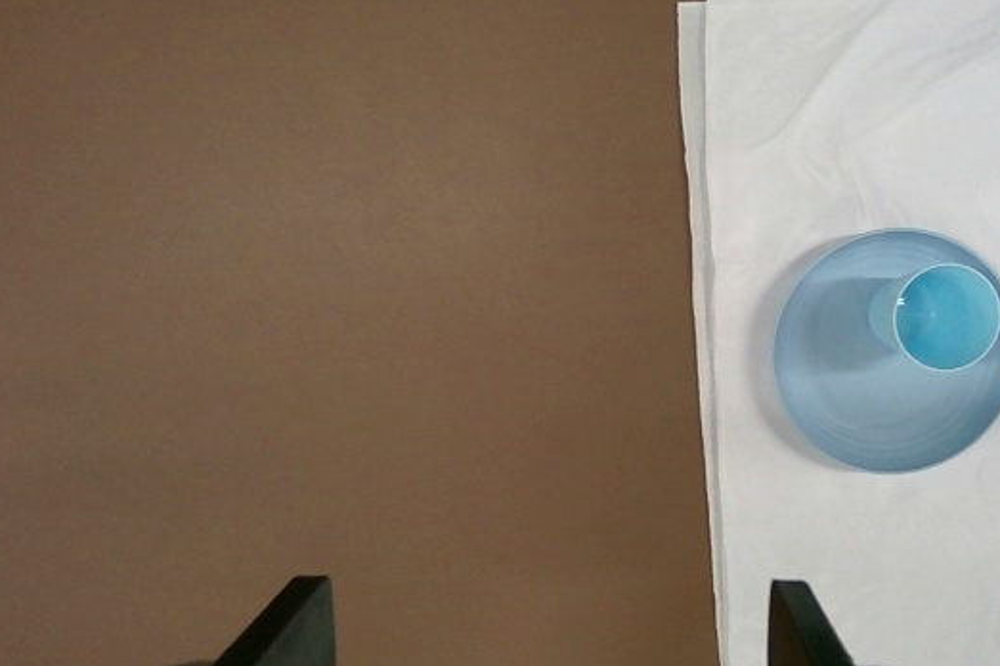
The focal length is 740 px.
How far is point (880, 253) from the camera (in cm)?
59.7
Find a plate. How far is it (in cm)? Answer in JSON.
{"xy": [847, 385], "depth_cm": 60.9}
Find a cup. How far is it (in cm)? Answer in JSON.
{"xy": [949, 314], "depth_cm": 57.0}
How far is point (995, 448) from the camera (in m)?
0.62
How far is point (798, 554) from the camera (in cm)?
63.3
